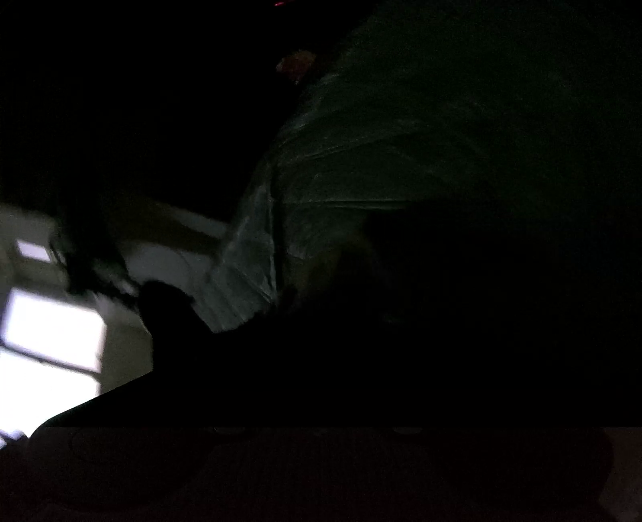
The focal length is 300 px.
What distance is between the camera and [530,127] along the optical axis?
12.4cm

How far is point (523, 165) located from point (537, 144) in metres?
0.01

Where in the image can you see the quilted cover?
[257, 257]

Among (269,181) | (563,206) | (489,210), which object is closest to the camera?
(563,206)

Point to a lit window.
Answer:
(52,333)

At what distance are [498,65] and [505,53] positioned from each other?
12mm

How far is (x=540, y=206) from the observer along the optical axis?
0.387 feet

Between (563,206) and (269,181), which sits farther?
(269,181)

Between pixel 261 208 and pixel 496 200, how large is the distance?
0.30 meters

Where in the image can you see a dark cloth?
(441, 301)

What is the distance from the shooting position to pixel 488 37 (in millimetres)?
146

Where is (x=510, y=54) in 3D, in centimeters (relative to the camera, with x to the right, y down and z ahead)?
(12.8, -13.8, 13.1)

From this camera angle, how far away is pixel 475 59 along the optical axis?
0.521ft

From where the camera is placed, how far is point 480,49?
0.15 metres

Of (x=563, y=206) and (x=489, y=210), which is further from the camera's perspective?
(x=489, y=210)

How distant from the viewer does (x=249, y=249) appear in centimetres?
40.5

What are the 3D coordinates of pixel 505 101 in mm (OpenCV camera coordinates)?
(116, -100, 139)

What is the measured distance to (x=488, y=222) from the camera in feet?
0.48

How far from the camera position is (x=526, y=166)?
12.7cm

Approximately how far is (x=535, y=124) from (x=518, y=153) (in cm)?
2.1
